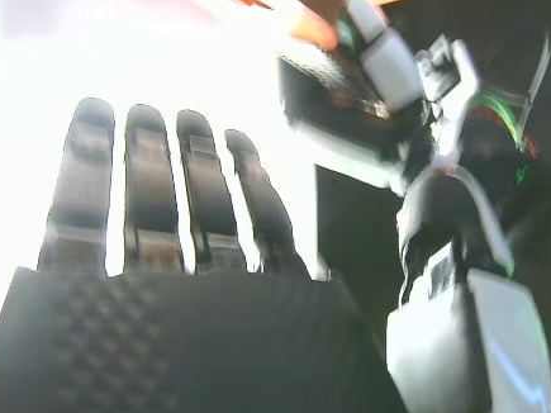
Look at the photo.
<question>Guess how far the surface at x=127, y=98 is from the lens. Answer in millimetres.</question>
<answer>474 millimetres</answer>
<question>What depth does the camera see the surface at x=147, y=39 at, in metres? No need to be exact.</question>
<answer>0.49 metres</answer>
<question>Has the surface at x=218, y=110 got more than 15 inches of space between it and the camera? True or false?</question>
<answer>true</answer>
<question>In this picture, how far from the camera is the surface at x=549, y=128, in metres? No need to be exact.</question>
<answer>0.64 metres</answer>
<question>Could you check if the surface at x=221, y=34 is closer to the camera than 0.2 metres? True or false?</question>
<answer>false</answer>
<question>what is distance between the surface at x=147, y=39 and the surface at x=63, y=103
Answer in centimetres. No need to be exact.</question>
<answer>12 centimetres</answer>
